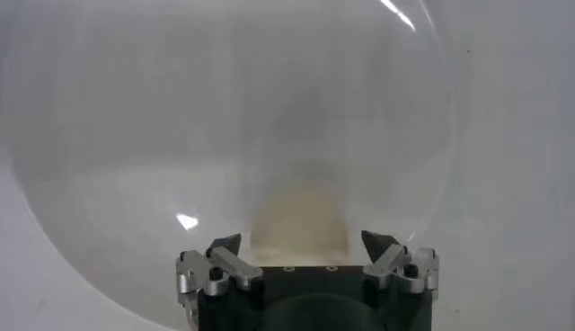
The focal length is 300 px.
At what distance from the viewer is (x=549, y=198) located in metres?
0.29

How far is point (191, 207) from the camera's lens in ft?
0.75

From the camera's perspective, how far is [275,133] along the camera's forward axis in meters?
0.23

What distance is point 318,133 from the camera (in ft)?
0.78

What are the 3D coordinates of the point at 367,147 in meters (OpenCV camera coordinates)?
(0.064, -0.020, 0.244)

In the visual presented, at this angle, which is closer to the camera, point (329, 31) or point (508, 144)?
point (329, 31)

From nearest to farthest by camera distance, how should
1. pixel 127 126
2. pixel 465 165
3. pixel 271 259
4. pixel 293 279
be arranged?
1. pixel 293 279
2. pixel 127 126
3. pixel 271 259
4. pixel 465 165

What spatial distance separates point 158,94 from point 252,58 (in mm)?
73

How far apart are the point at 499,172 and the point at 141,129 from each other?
1.029ft

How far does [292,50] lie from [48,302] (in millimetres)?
264

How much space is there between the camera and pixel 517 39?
26.2 cm

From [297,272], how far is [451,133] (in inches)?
7.38

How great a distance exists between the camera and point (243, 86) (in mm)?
223

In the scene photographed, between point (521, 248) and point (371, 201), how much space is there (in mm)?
177

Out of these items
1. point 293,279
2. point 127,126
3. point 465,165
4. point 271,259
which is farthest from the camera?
point 465,165

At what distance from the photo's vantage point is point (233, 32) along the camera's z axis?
0.21m

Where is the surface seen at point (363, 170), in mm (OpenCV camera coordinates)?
(61, 0, 247)

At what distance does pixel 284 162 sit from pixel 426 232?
147mm

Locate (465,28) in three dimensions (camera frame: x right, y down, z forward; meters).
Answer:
(0.152, -0.123, 0.253)

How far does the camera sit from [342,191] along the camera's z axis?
247mm

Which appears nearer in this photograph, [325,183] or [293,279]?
[293,279]

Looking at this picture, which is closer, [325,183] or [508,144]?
[325,183]

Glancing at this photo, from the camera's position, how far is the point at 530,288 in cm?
30.3
